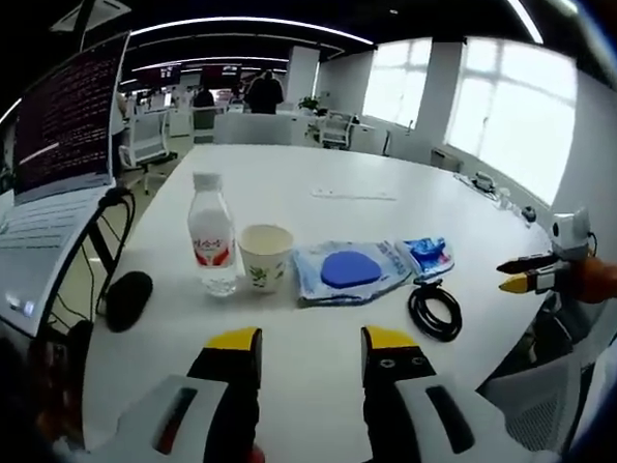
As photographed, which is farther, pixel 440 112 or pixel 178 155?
pixel 178 155

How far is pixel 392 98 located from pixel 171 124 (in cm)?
467.9

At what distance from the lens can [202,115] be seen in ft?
6.700

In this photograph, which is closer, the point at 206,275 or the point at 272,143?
the point at 206,275

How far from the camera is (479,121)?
1916 mm

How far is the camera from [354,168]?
0.910 metres

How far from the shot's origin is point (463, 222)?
65.1 centimetres

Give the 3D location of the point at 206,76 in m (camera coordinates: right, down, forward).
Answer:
(-1.553, -2.354, 2.430)

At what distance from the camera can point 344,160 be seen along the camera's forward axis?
3.266ft

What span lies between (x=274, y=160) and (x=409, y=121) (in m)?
3.422

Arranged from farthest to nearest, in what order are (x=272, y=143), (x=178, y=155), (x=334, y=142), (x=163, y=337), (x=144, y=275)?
(x=334, y=142) → (x=178, y=155) → (x=272, y=143) → (x=144, y=275) → (x=163, y=337)

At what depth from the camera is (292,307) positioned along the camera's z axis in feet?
0.959

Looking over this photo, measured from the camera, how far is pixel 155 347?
193mm

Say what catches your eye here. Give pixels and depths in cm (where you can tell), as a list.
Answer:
- paper cup (264, 256): 25.5 cm
- water bottle (211, 235)
- smaller blue packet (428, 254): 40.6 cm
- laptop (62, 131)
- black mouse (126, 299)
- coiled black cable (435, 311)

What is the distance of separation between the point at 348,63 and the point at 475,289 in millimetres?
6194

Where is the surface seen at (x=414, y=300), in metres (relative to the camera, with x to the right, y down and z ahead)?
(0.174, 0.114, 0.317)

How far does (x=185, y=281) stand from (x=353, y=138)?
361.1 centimetres

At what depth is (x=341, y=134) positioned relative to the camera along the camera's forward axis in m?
3.383
